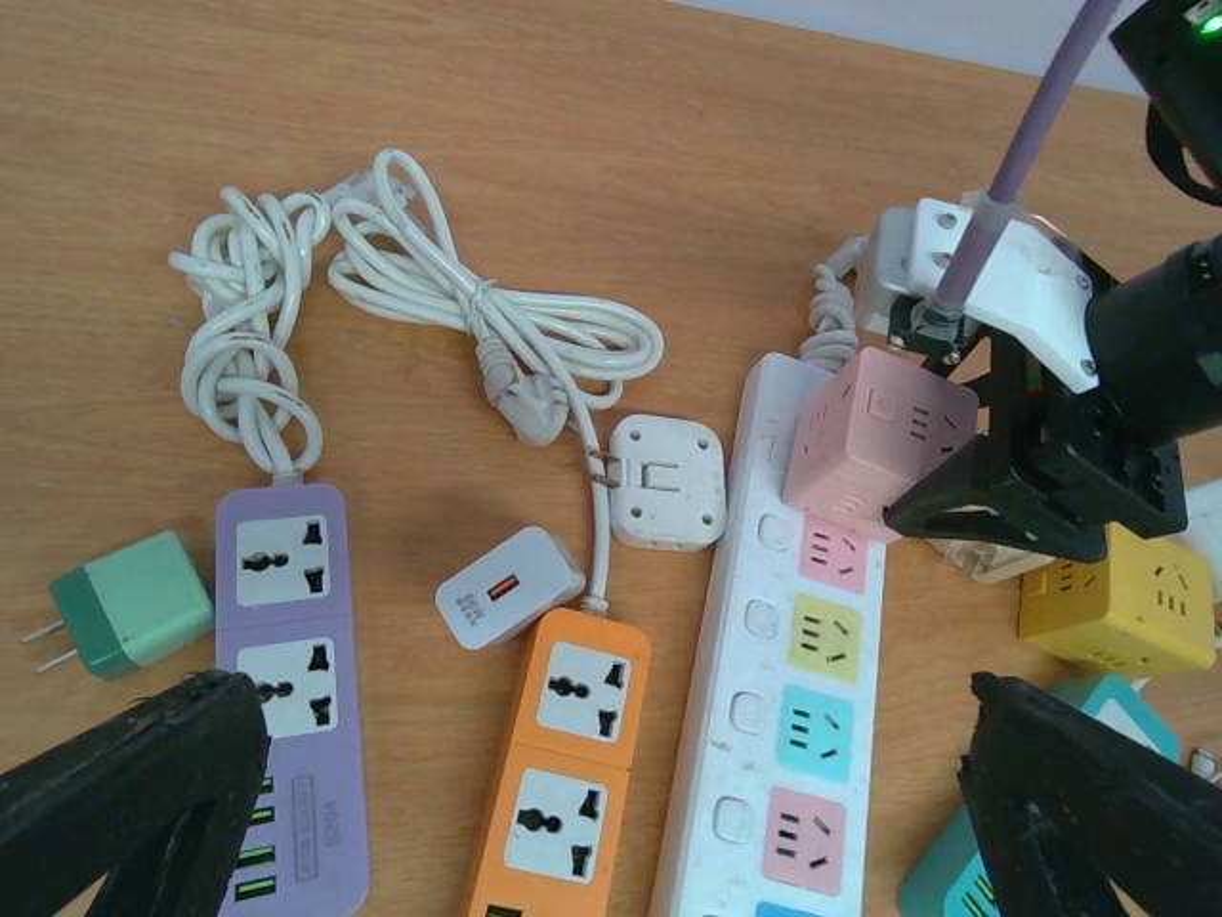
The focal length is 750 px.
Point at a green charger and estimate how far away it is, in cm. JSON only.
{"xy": [138, 602], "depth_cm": 27.5}
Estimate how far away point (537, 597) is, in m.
0.283
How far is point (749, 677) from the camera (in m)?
0.318
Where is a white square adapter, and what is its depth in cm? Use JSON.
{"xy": [527, 574], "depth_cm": 28.4}
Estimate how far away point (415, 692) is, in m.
0.311
